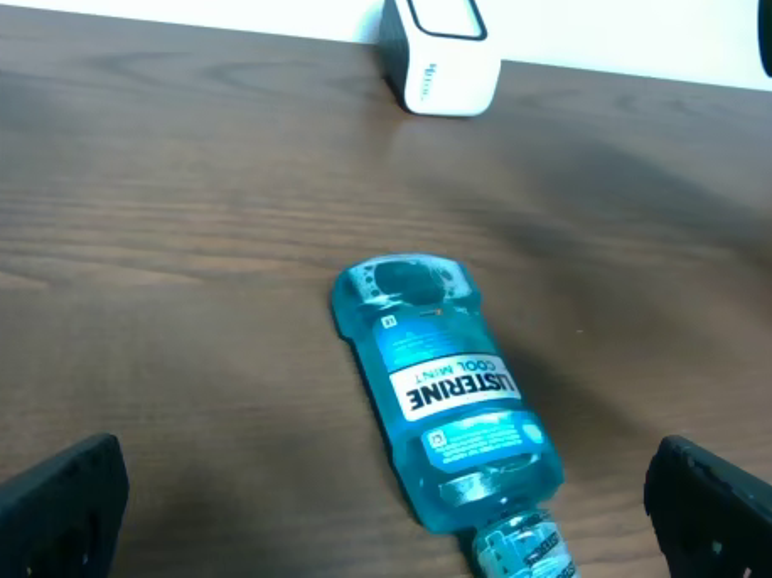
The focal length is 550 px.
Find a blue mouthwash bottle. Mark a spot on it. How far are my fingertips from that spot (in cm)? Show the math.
Where the fingertips would meet: pixel (377, 469), depth ≈ 9.5 cm
Blue mouthwash bottle: pixel (474, 459), depth ≈ 21.1 cm
Forward = object depth - fingertip depth = 21.1 - 9.5 = 11.6 cm
Right of the fingertips ≈ 3.6 cm
Down from the fingertips ≈ 3.7 cm
Total distance = sqrt(forward^2 + right^2 + down^2) = sqrt(11.6^2 + 3.6^2 + 3.7^2) = 12.7 cm
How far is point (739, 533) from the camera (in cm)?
7.2
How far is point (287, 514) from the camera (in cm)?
21.9
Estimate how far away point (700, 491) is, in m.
0.08
